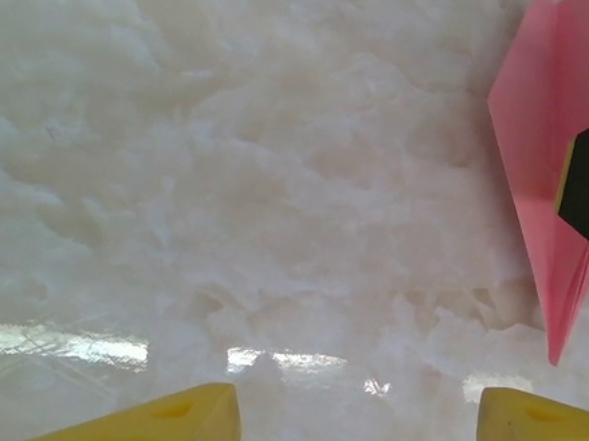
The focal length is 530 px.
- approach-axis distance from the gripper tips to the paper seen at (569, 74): 232 mm.
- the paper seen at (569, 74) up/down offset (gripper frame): Up 16 mm.
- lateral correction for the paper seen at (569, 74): Right 117 mm.
